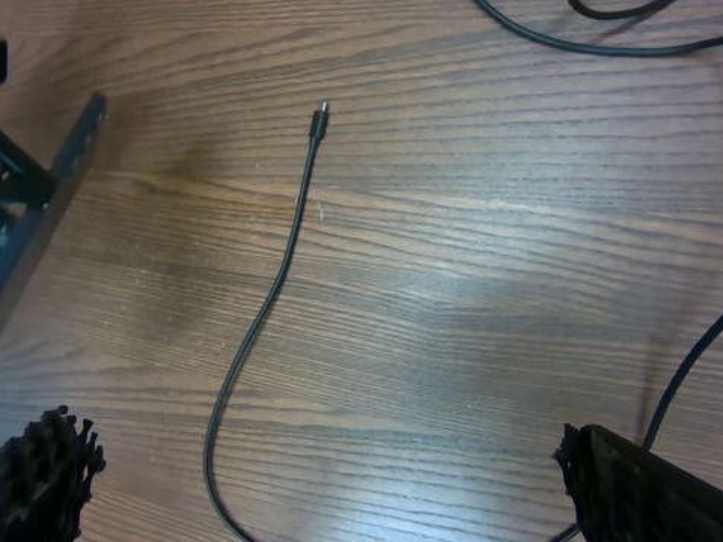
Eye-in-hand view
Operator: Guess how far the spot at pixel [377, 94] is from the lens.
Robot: 35.2 cm
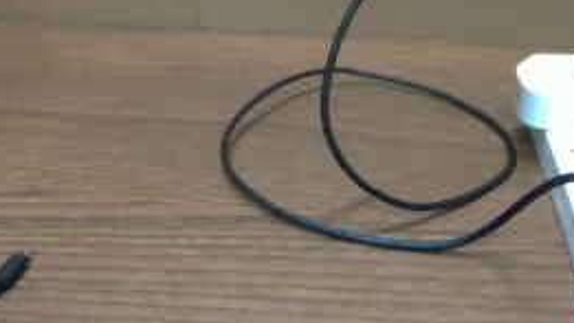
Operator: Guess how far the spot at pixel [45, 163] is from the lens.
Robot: 46.0 cm
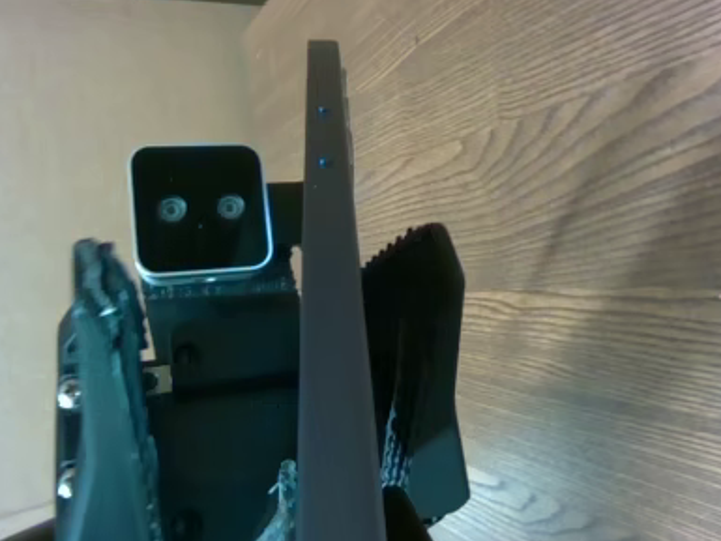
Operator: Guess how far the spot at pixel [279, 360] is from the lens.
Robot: 17.3 cm
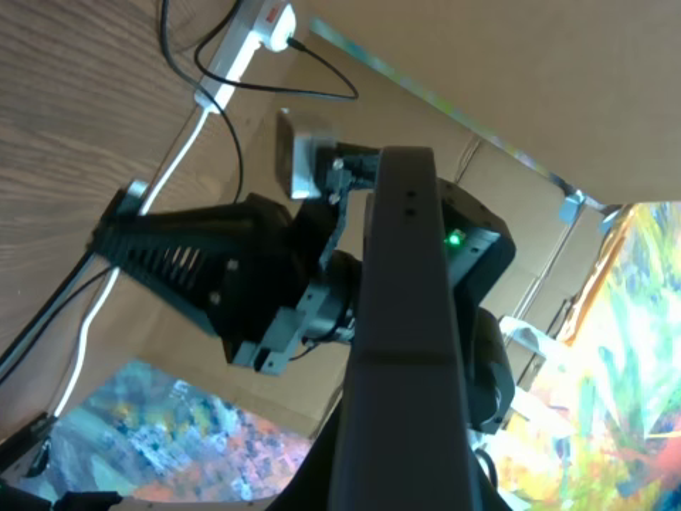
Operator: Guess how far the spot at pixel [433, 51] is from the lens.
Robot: 79.3 cm
